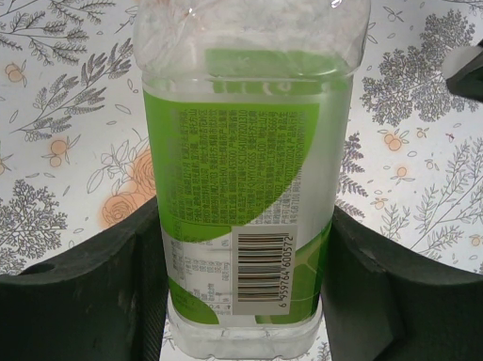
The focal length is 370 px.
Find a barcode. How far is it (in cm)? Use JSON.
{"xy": [264, 261], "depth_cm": 10.0}
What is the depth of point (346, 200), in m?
0.308
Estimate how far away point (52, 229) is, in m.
0.279
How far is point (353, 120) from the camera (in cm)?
30.4
